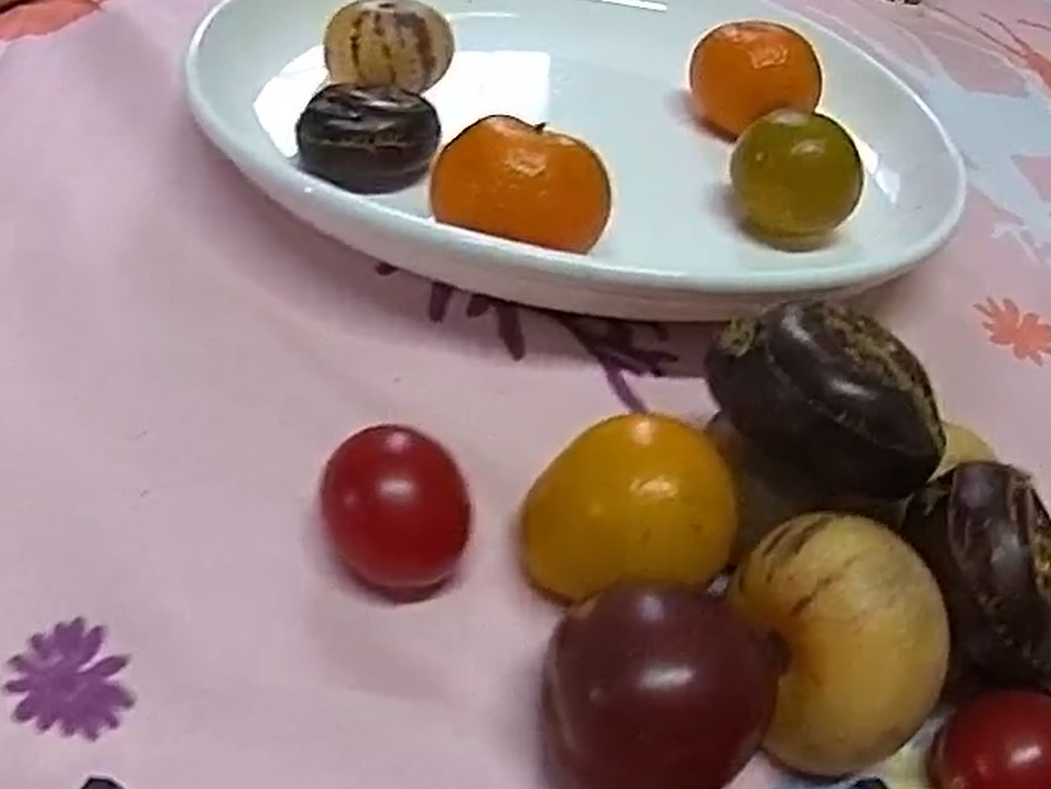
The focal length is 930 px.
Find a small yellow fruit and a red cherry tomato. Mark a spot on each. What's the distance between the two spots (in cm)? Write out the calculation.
Small yellow fruit: at (635, 502), depth ≈ 16.6 cm
Red cherry tomato: at (391, 494), depth ≈ 17.1 cm
Difference across the image ≈ 4.4 cm
Depth difference = 17.1 - 16.6 = 0.5 cm
Total distance = √(difference across the image² + depth difference²) = √(4.4² + 0.5²) = 4.4 cm
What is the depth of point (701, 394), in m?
0.223
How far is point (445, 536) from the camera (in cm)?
17.4
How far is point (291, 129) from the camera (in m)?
0.268
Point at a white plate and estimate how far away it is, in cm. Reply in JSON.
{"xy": [568, 37], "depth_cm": 33.5}
